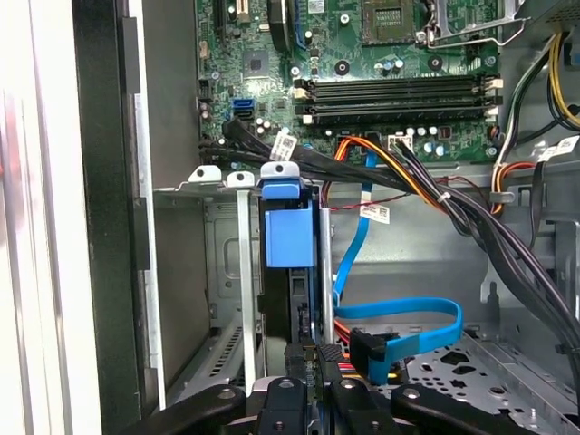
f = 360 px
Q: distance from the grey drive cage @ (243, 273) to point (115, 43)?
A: 112 millimetres
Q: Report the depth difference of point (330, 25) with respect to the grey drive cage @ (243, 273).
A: 126 millimetres
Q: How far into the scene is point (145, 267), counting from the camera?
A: 158 millimetres
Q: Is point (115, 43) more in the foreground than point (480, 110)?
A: yep
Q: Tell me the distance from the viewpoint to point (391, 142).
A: 275 millimetres
